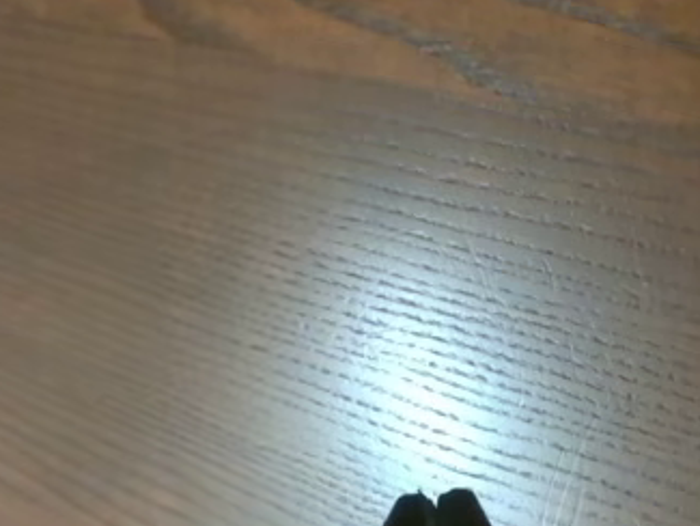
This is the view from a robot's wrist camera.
Need depth of the spot at pixel (173, 246) from the camera.
a. 140 millimetres
b. 216 millimetres
c. 90 millimetres
d. 58 millimetres

b

Which has the larger distance to the camera, the spot at pixel (65, 317) or the spot at pixel (571, 261)?
a. the spot at pixel (65, 317)
b. the spot at pixel (571, 261)

a

Farther one, the spot at pixel (26, 229) or the spot at pixel (597, 326)?
a. the spot at pixel (597, 326)
b. the spot at pixel (26, 229)

b

Let me know whether the spot at pixel (513, 296) is farther from the camera than 370 millimetres.
a. Yes
b. No

b

